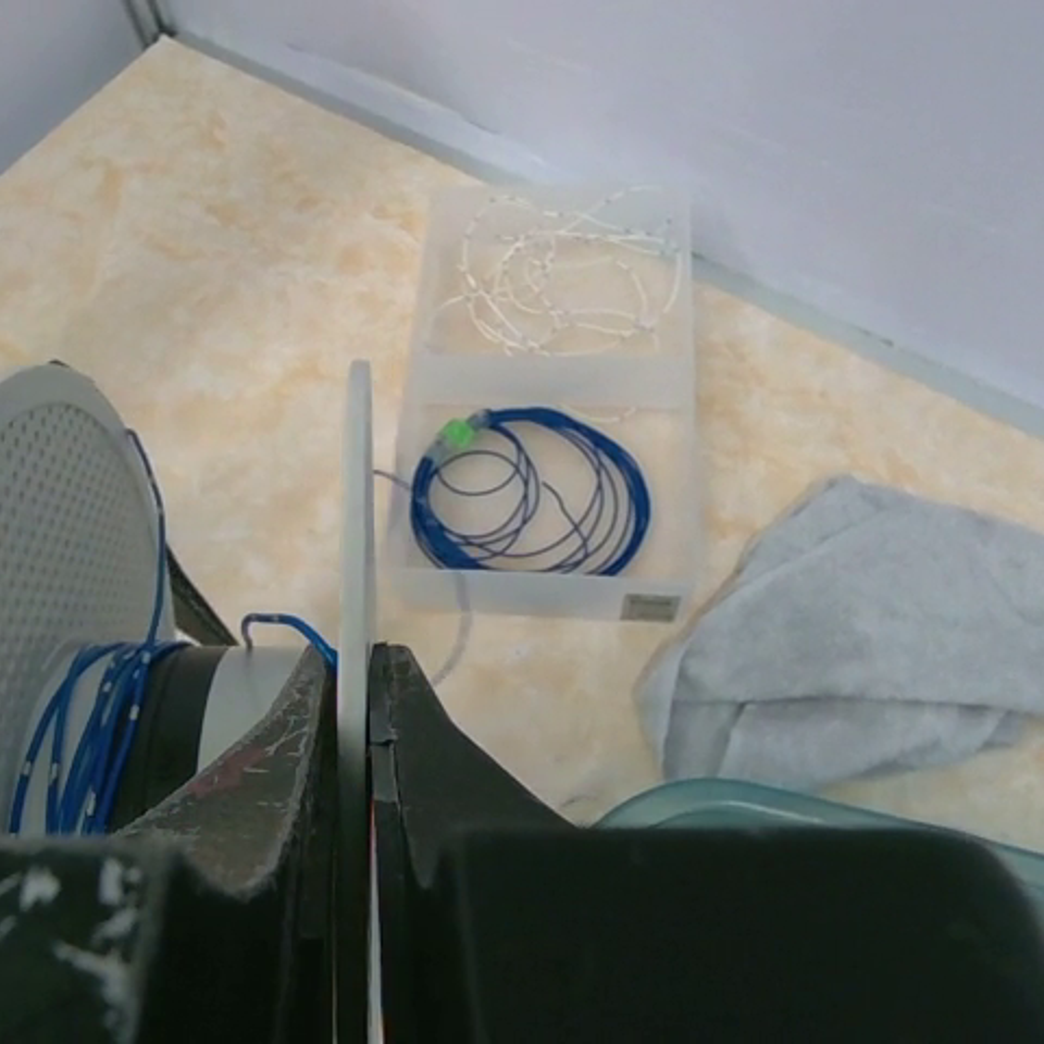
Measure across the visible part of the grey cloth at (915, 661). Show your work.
Physical size ≈ 15.2 cm
Opposite edges: (882, 487), (935, 765)
Size in pixels = sqrt((935 - 882)^2 + (765 - 487)^2) = 283 px
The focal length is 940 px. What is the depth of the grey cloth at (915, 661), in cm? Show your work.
Depth = focal length * physical size / size in pixels = 940 * 15.2 / 283 = 50.5 cm
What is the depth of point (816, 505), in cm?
52.0
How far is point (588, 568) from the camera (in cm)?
55.5
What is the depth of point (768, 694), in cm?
48.6
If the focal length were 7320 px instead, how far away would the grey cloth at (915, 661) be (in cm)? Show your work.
Depth = focal length * physical size / size in pixels = 7320 * 15.2 / 283 = 393.2 cm
